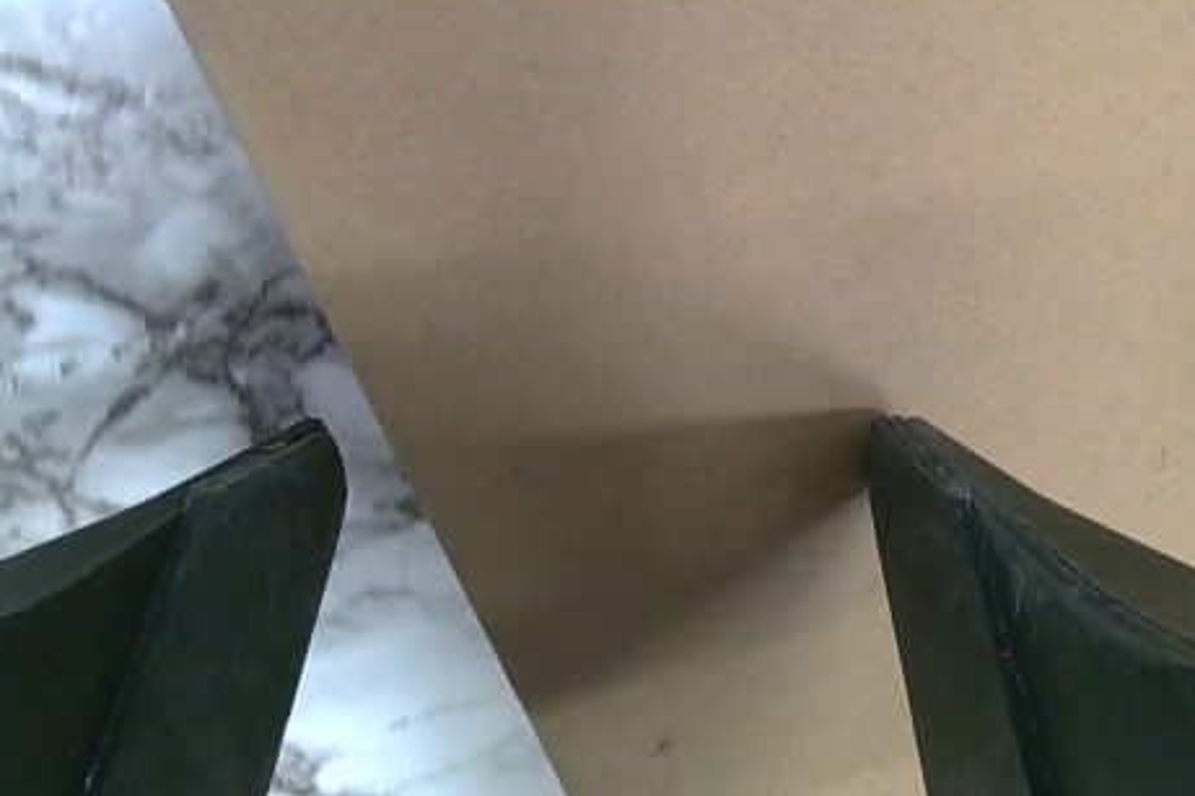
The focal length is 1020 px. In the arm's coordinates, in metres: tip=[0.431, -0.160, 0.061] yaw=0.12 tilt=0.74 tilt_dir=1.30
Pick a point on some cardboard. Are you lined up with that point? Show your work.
Cardboard: pixel (986, 86)
Going straight down, the gripper lands at: (603, 440)
Gap right in the picture ≈ 0.051 m
Gap up in the picture ≈ 0.051 m
Picture right, in the arm's axes = (cos(yaw), sin(yaw)) = (cos(0.12), sin(0.12)) = (0.993, 0.120)
Picture up, in the arm's axes = (-sin(yaw), cos(yaw)) = (-0.120, 0.993)
Move = gap right × picture right + gap up × picture up = 0.051 × (0.993, 0.120) + 0.051 × (-0.120, 0.993) = (0.045, 0.057) m
Goal = tip + move = (0.431, -0.160) + (0.045, 0.057) = (0.476, -0.103) m
Distance to move = √(0.045² + 0.057²) = 0.073 m
Lined up (within 0.02 m)? 0.073 ≥ 0.02, so no
